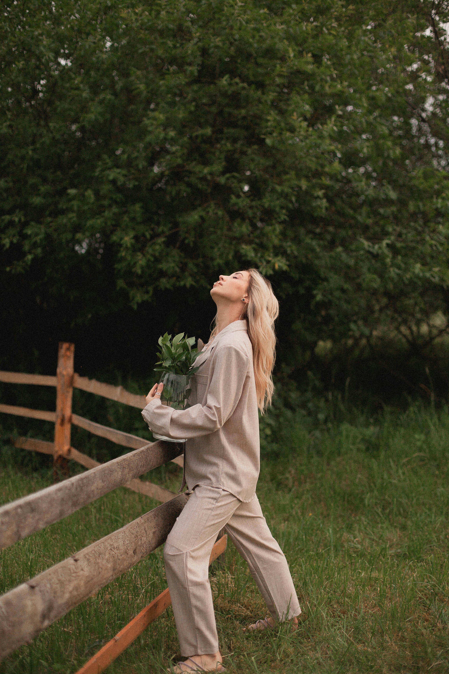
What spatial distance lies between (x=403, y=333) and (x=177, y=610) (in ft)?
25.7

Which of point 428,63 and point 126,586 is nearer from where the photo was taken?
point 126,586

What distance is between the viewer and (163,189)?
19.8ft

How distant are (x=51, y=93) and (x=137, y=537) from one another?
16.3ft

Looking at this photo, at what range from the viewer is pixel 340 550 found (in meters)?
3.99

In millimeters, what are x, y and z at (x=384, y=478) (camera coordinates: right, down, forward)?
(1499, 1325, 5207)

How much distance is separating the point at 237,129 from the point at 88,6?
173cm

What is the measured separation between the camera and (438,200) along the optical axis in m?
5.68

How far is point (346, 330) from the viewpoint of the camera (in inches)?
318

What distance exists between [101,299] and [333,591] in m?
4.81

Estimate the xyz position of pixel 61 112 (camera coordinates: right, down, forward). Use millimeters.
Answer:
(-1640, -2258, 5617)

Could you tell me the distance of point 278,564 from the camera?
2.73 meters

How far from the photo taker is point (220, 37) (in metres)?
4.98

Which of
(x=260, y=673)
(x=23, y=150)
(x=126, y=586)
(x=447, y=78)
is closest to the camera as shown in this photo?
(x=260, y=673)

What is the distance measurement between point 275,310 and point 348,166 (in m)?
3.95

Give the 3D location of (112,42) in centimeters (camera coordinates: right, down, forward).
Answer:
(-109, -286, 541)

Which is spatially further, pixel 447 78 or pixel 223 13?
pixel 447 78

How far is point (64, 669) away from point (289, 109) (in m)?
4.53

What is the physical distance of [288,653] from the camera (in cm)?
263

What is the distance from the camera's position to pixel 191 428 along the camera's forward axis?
240cm

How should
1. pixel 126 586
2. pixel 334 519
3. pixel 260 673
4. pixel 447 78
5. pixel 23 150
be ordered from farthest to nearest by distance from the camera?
pixel 447 78, pixel 23 150, pixel 334 519, pixel 126 586, pixel 260 673

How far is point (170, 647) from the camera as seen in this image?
104 inches
